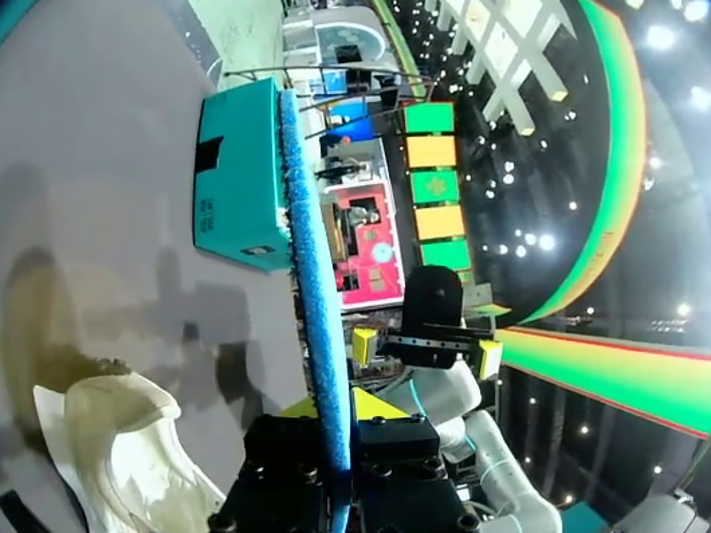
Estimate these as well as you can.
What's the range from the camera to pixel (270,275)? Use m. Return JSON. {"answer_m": 0.76}
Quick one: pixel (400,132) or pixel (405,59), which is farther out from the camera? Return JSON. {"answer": "pixel (400,132)"}
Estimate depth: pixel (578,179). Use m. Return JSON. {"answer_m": 3.42}
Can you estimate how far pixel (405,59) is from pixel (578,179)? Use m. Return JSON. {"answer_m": 4.32}
